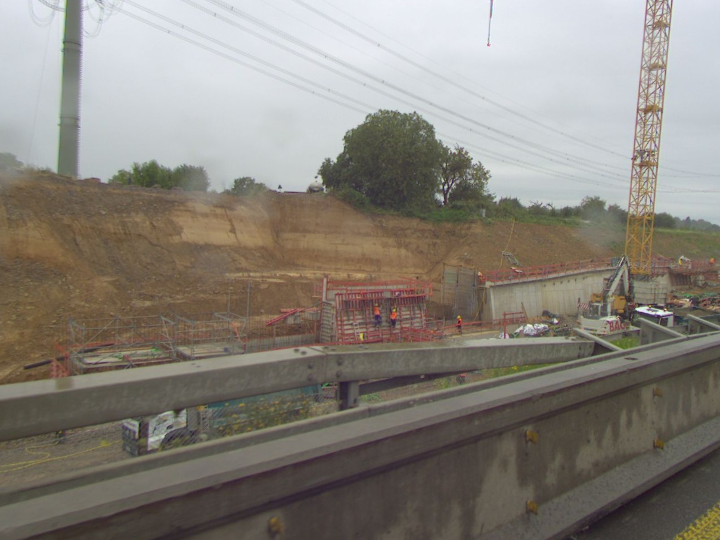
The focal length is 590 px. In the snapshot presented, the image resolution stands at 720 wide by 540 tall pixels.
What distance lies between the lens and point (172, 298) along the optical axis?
5160 centimetres

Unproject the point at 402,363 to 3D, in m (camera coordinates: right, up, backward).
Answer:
(2.86, -6.18, -40.88)

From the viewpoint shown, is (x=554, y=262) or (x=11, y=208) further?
(x=554, y=262)

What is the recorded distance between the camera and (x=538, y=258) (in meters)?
73.2

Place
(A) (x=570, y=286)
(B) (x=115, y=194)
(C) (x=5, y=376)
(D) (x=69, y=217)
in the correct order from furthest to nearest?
(A) (x=570, y=286)
(B) (x=115, y=194)
(D) (x=69, y=217)
(C) (x=5, y=376)

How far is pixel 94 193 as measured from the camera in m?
61.0

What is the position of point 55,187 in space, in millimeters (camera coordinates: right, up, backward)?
(-30573, 7971, -58010)

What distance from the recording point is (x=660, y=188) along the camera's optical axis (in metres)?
56.6

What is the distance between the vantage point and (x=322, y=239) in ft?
245

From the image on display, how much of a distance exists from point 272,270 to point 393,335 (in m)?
20.1

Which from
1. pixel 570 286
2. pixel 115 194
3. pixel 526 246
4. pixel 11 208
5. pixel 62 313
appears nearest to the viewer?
pixel 62 313

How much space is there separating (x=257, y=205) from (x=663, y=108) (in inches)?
1774

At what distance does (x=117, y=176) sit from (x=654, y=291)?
63.6 m

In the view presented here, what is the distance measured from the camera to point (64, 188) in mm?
59065

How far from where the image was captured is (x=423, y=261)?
73.7 meters

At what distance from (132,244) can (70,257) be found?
327 inches

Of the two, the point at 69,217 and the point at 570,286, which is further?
the point at 570,286

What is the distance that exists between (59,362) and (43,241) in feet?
49.4

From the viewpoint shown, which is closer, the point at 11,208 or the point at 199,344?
the point at 199,344

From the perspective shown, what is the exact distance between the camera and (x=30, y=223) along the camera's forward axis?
49.9 m

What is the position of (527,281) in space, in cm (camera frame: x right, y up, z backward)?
(1771, -113, -6381)

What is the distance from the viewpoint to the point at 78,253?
52365 mm

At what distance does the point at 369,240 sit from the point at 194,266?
23.9m
